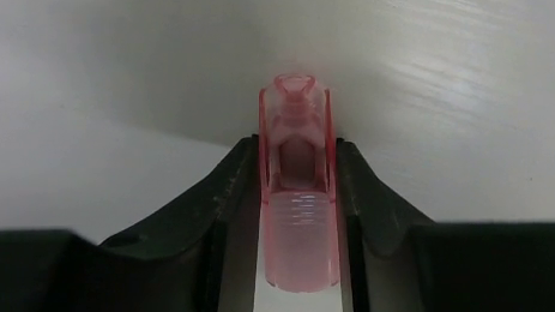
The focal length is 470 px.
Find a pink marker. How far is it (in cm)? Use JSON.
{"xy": [294, 225], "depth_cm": 14.2}
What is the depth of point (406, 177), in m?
0.16
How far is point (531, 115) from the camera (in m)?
0.15
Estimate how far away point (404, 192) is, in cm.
16.2
